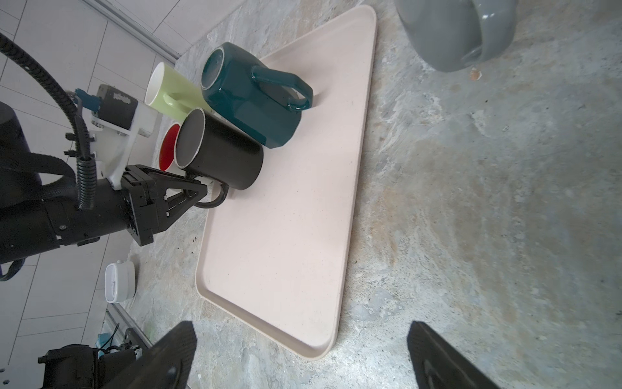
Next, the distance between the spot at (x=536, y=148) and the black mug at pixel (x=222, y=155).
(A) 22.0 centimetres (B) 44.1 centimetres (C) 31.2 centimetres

C

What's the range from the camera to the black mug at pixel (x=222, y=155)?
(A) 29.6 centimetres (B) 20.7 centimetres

A

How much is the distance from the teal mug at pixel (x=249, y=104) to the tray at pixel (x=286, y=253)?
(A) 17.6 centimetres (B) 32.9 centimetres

A

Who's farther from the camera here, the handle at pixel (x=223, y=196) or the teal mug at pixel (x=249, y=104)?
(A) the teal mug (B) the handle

B

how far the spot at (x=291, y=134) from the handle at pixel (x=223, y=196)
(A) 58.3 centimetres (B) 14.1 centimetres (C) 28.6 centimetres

B

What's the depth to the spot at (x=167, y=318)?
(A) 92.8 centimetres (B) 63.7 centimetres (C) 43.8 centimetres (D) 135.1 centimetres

C

